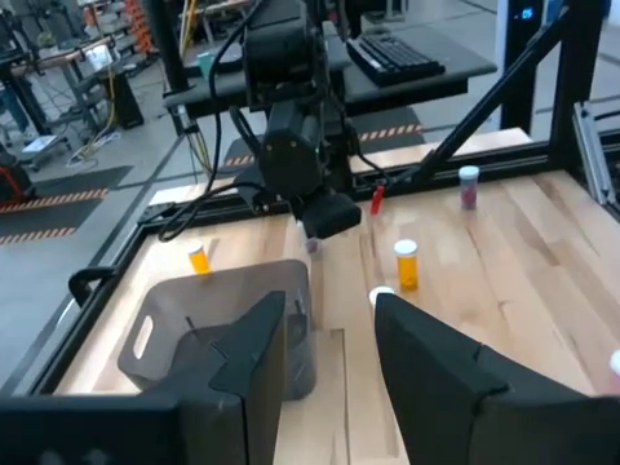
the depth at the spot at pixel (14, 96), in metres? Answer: 3.767 m
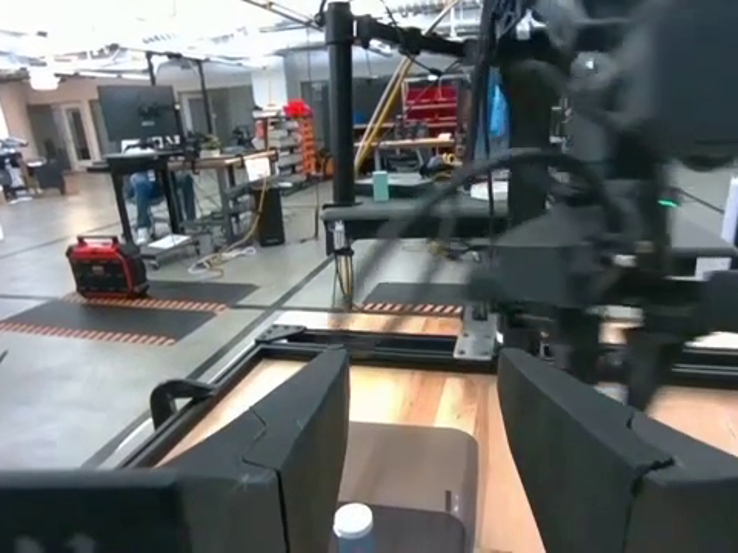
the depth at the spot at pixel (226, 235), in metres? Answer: 4.538 m
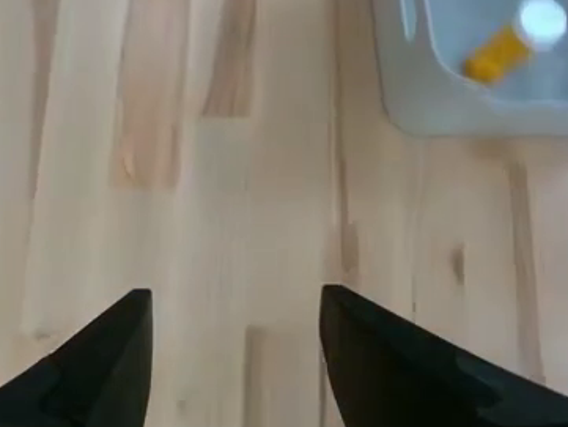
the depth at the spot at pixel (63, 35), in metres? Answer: 0.318 m
